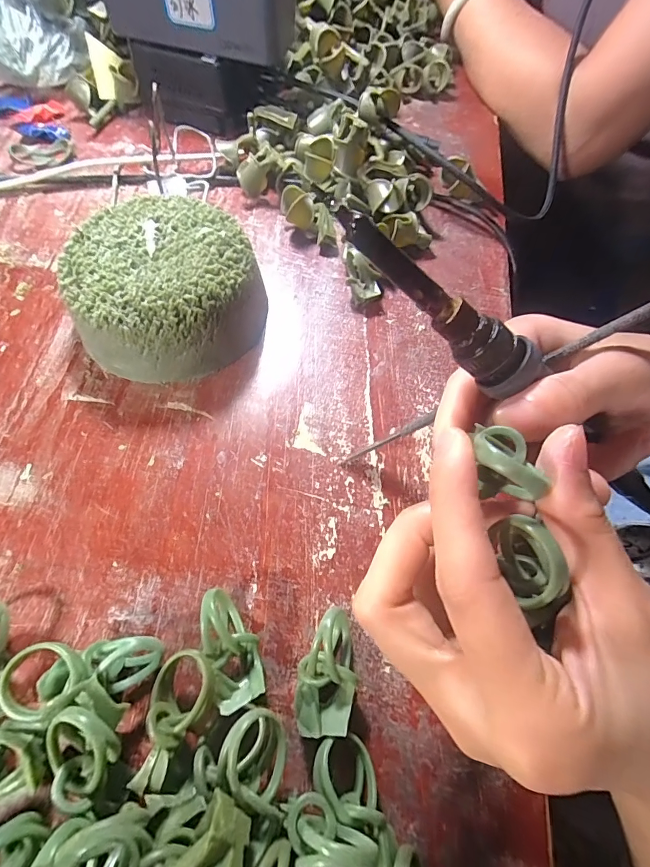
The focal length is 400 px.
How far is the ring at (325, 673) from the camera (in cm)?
16.3
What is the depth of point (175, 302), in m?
0.209
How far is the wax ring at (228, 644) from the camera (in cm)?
16.6
